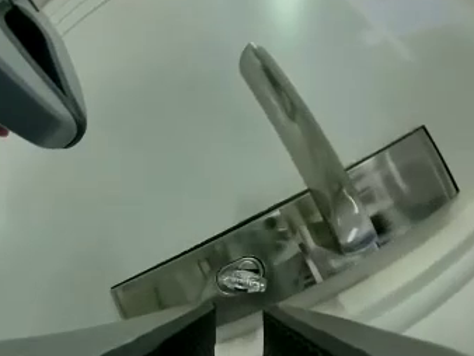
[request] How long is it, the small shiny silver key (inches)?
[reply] 1.5
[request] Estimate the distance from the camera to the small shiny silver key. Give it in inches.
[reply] 6.1
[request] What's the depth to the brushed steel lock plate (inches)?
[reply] 6.5
